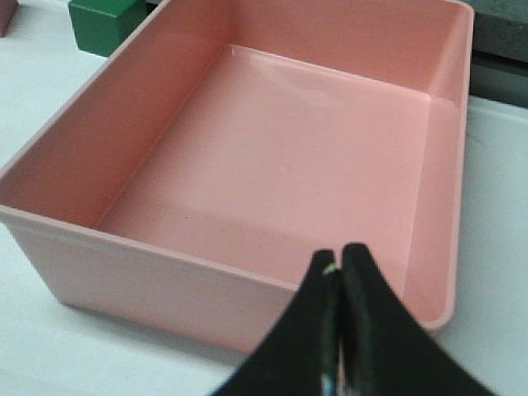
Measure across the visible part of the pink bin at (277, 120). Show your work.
Actual span ≈ 23.9 cm
Edges: (64, 107), (459, 202)
Span in the image = √((459 − 64)² + (202 − 107)²) = 406 px
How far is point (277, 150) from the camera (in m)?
0.456
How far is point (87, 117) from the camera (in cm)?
33.7
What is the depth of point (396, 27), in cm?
50.3
